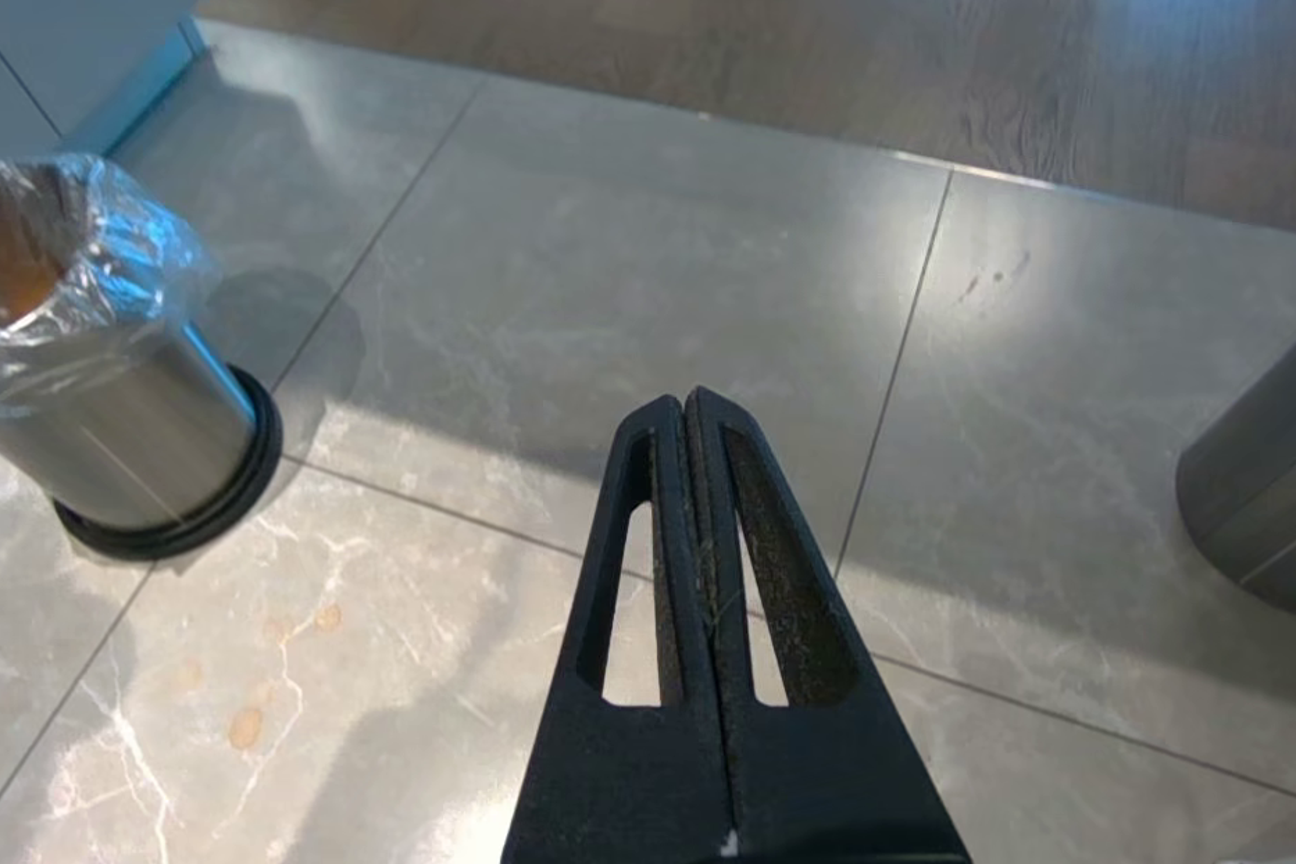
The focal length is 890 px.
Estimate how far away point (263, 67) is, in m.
1.169
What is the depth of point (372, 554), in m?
0.815
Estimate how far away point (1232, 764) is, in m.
0.669
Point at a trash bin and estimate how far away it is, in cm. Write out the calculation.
Location: (27, 277)
Endpoints: (1, 454), (164, 208)
Apparent size = √((164 - 1)² + (454 - 208)²) = 295 px
Real size ≈ 22.6 cm
Depth = focal length × real size / apparent size = 890 × 22.6 / 295 = 68.2 cm
